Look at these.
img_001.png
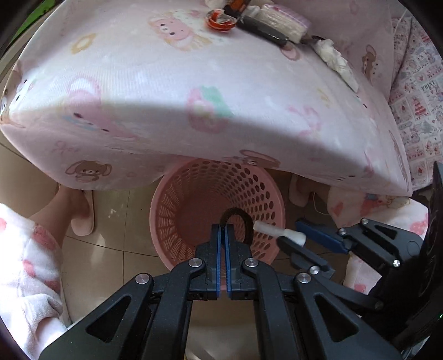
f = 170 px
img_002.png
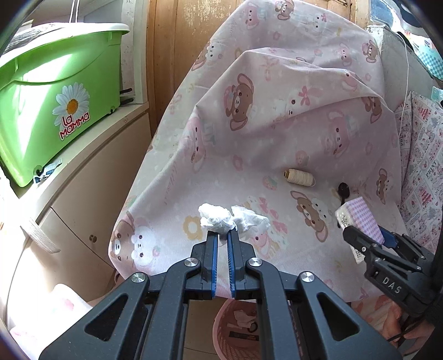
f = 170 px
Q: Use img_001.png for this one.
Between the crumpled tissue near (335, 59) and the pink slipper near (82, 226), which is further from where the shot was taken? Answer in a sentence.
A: Of the pink slipper near (82, 226) and the crumpled tissue near (335, 59), the more distant from the viewpoint is the pink slipper.
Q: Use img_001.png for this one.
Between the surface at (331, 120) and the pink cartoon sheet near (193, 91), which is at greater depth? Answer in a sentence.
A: Measured from the camera, the farther of the surface at (331, 120) and the pink cartoon sheet near (193, 91) is the surface at (331, 120).
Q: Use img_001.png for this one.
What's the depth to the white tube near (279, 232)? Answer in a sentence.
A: Measured from the camera, the white tube near (279, 232) is 154 mm away.
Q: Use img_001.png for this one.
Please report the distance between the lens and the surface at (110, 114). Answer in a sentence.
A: The surface at (110, 114) lies at roughly 67 mm from the camera.
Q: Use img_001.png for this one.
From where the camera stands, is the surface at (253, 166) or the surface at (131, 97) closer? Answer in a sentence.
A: Comparing the surface at (253, 166) and the surface at (131, 97), the smaller distance from the camera belongs to the surface at (131, 97).
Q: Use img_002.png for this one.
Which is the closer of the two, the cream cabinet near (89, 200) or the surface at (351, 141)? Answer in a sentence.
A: Checking the cream cabinet near (89, 200) against the surface at (351, 141), the one with less depth is the surface at (351, 141).
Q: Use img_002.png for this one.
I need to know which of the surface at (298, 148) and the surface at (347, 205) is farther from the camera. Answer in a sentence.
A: Of the surface at (298, 148) and the surface at (347, 205), the one sitting further away is the surface at (298, 148).
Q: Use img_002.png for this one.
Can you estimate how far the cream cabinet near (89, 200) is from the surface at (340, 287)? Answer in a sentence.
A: Taking depth into account, the surface at (340, 287) and the cream cabinet near (89, 200) are 507 mm apart.
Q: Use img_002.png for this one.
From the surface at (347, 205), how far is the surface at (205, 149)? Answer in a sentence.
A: In the real scene, the surface at (347, 205) and the surface at (205, 149) are separated by 217 mm, point to point.
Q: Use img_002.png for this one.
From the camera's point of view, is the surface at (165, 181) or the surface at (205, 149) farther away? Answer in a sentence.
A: Given the surface at (205, 149) and the surface at (165, 181), the farther one from the lens is the surface at (205, 149).
